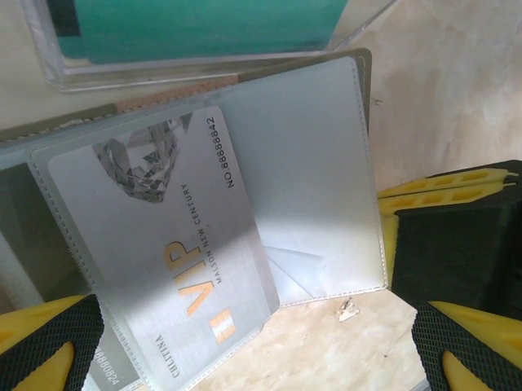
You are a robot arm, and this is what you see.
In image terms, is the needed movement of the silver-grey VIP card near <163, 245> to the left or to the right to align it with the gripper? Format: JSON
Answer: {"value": "right"}
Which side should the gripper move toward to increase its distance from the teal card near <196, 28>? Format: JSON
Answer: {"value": "right"}
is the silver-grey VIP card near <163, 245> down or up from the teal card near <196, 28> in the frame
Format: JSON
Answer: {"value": "down"}
